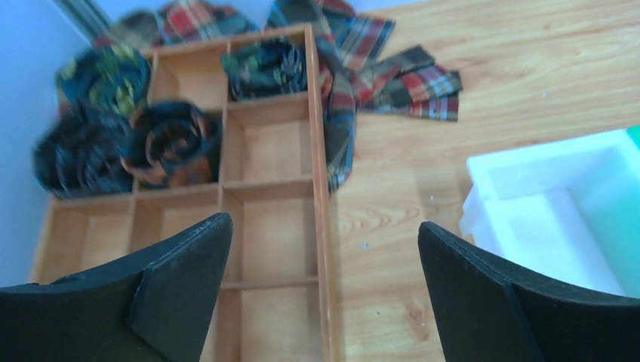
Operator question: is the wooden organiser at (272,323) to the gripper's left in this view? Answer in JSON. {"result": true}
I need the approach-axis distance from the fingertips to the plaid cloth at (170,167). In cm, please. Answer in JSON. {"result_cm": 9.8}
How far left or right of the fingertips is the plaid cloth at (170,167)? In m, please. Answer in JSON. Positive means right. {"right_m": -0.129}
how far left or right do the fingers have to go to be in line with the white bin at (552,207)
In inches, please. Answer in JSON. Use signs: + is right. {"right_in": 8.3}
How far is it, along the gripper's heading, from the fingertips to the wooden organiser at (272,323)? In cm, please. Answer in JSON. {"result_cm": 0.6}
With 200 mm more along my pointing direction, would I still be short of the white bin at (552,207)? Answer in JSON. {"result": false}
